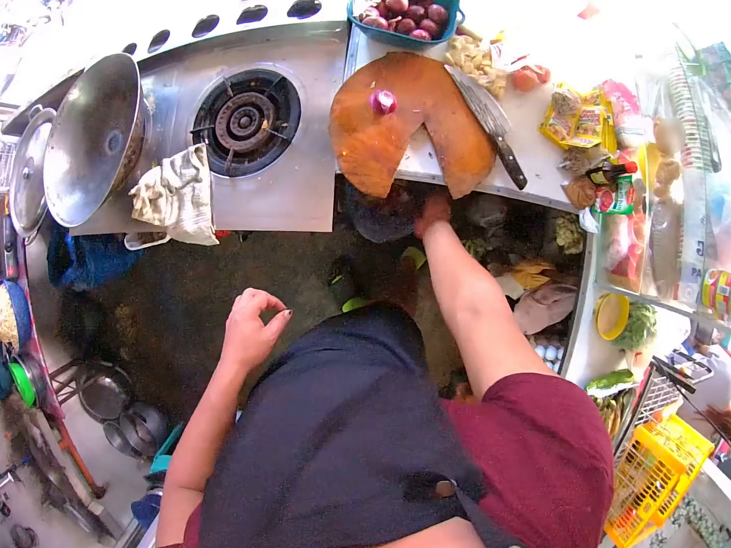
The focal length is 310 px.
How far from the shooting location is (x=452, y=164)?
0.551 meters

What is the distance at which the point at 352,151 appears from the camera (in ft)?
1.808

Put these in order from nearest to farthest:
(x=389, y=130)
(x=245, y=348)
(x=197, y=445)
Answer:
(x=197, y=445)
(x=245, y=348)
(x=389, y=130)

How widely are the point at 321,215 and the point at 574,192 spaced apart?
1.804 ft

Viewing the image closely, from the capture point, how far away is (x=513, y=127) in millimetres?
542

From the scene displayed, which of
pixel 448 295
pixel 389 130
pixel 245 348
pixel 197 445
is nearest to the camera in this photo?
pixel 197 445

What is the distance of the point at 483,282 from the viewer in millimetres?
471

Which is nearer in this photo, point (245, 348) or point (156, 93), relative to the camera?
point (245, 348)

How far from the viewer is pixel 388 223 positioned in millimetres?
1175

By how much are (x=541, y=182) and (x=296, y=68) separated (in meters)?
0.580

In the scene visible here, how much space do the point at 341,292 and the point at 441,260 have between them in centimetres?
87.8

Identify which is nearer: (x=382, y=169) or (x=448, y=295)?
(x=448, y=295)

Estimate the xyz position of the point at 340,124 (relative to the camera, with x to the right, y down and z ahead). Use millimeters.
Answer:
(-47, -286, 538)

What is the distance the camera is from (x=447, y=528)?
0.488 feet

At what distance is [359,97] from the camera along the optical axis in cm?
52.3

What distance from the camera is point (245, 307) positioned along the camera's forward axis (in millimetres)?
474

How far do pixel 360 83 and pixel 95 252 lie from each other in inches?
68.52

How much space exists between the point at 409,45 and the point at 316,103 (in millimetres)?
237

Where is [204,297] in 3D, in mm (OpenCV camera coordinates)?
(-812, 109, 1404)

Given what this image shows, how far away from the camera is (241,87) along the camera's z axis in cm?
56.4

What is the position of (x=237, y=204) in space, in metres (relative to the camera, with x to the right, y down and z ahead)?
(-0.275, -0.153, 0.615)

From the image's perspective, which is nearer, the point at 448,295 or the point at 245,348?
the point at 245,348

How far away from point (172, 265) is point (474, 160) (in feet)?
4.914
